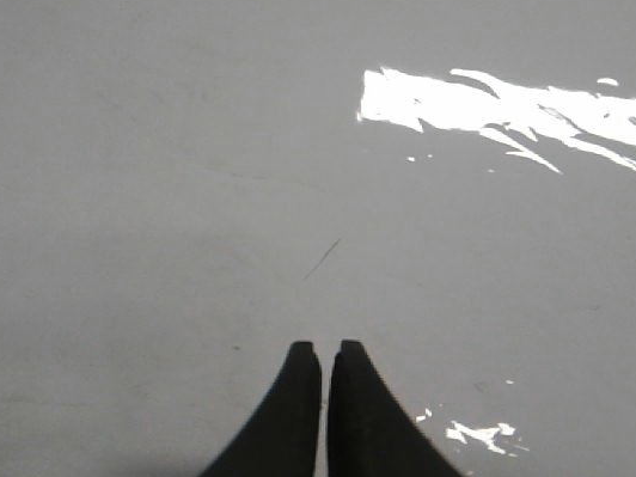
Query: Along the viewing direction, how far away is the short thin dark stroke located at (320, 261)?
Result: ~19.6 cm
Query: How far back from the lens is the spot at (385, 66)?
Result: ~20.9 cm
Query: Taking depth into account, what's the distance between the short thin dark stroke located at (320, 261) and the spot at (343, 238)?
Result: ~1.1 cm
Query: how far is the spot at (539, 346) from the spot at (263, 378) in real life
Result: ~9.1 cm
